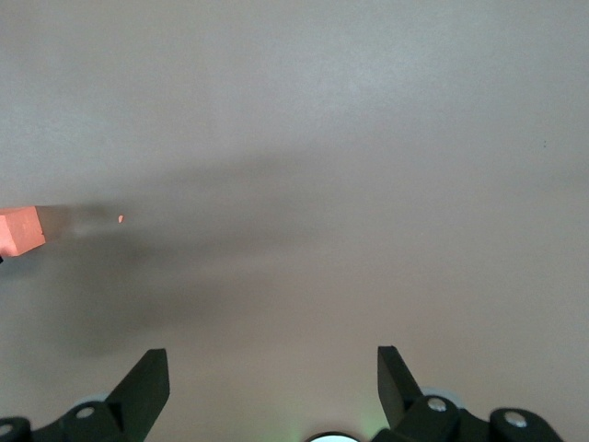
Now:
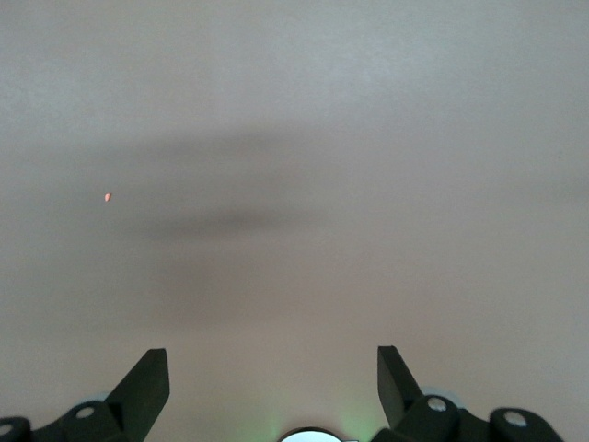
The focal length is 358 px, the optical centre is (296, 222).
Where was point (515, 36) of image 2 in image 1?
[489, 37]
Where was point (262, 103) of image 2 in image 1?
[258, 119]
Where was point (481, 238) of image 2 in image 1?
[479, 231]
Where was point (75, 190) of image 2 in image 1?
[91, 214]
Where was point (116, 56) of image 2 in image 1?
[121, 88]
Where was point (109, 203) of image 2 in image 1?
[122, 225]
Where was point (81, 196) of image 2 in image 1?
[96, 220]
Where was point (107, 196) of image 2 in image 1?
[120, 218]
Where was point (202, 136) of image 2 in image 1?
[205, 155]
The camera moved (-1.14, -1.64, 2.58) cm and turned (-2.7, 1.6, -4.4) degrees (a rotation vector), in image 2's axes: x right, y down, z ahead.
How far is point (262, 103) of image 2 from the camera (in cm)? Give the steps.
Same point in image 1: (258, 119)
Lens distortion: small
Without the rotation = (258, 119) rotated by (2.7, -1.6, 4.4) degrees = (256, 97)
Disparity in x = 256 - 262 = -6 px, too small to triangulate
Depth by eye: about 47.5 cm
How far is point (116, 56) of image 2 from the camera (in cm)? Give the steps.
Same point in image 1: (121, 88)
Lens distortion: small
Without the rotation = (121, 88) rotated by (2.7, -1.6, 4.4) degrees = (117, 52)
Disparity in y = 52 - 56 = -4 px, too small to triangulate
Depth by eye: about 45.7 cm
